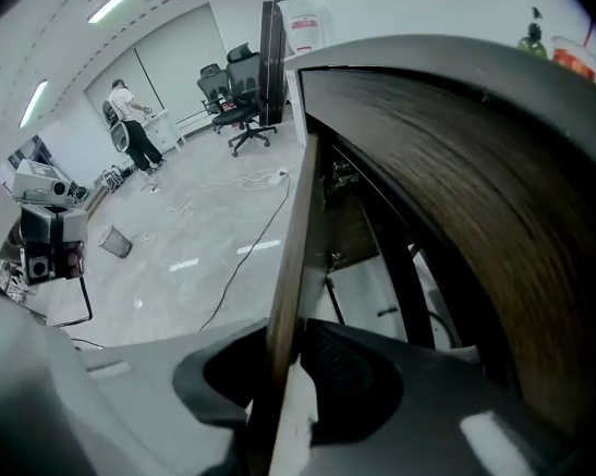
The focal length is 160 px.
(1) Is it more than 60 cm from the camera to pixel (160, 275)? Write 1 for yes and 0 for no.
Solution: 1
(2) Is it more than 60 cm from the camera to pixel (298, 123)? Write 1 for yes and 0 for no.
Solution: 1
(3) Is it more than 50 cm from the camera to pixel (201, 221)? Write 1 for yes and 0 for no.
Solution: 1
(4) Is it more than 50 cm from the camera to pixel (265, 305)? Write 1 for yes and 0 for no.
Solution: 1
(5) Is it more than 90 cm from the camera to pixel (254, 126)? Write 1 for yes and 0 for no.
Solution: 1
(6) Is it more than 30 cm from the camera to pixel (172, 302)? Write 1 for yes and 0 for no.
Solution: 1
